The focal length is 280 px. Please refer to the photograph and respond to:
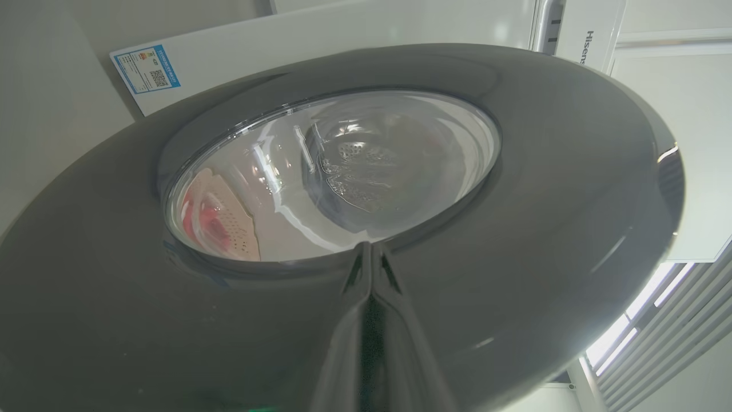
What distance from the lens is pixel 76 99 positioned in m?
0.433

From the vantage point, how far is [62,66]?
415 millimetres

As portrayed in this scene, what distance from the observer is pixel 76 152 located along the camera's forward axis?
0.430 meters

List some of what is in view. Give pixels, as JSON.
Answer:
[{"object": "washing machine door", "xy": [572, 171]}]

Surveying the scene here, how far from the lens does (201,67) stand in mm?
414

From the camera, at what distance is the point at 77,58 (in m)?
0.429

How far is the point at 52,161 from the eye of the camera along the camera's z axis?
39.5 centimetres
